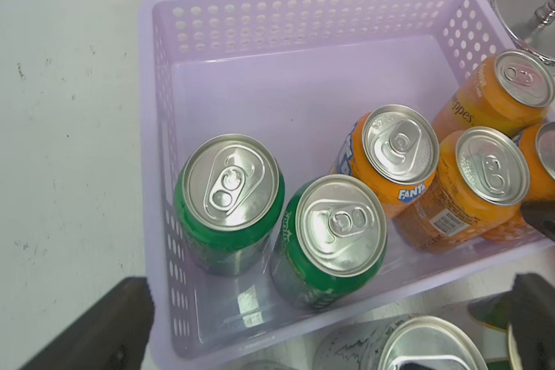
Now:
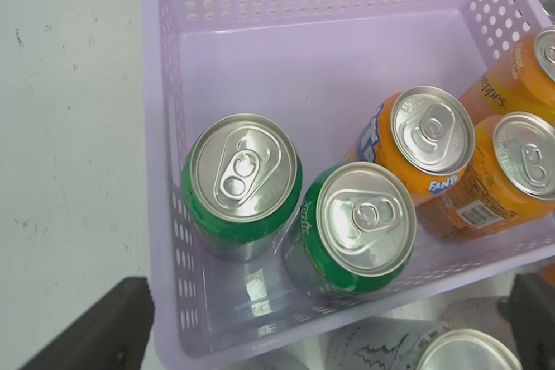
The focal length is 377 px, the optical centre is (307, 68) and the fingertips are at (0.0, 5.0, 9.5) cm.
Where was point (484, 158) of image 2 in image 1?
[448, 169]
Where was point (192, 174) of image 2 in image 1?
[184, 189]
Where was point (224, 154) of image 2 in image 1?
[213, 170]
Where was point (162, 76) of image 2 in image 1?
[156, 103]
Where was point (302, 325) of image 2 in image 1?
[286, 327]
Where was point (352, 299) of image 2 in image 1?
[332, 304]
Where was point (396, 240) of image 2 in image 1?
[369, 244]
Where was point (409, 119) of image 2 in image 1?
[379, 134]
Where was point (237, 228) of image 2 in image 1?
[225, 236]
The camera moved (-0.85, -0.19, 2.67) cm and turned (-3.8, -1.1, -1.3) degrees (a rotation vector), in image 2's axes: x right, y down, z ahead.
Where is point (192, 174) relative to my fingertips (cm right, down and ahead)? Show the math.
In image 1: (184, 189)
Lens distortion: small, but non-square pixels can throw off triangulation
Estimated depth ≈ 18.7 cm
Right of the camera ≈ -5.8 cm
Down from the camera ≈ 5.0 cm
From the fingertips = (right, down, depth) - fingertips = (-5.8, 5.0, 18.7) - (0.0, 5.0, 9.5) = (-5.8, 0.0, 9.2) cm
Between the fingers? no
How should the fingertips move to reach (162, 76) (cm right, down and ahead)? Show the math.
In image 1: (156, 103)
Lens distortion: small
Without the rotation = (156, 103) rotated by (3.8, 1.1, 1.3) degrees = (164, 74)
Shift in x = 164 - 162 = 2 px, too small to triangulate
Estimated depth ≈ 24.3 cm
Right of the camera = (x - centre x) · depth / focal length = (162 - 307) · 24.3 / 377 = -9.3 cm
Down from the camera = (y - centre y) · depth / focal length = (76 - 68) · 24.3 / 377 = 0.5 cm
From the fingertips = (right, down, depth) - fingertips = (-9.3, 0.5, 24.3) - (0.0, 5.0, 9.5) = (-9.3, -4.5, 14.8) cm
Between the fingers? no
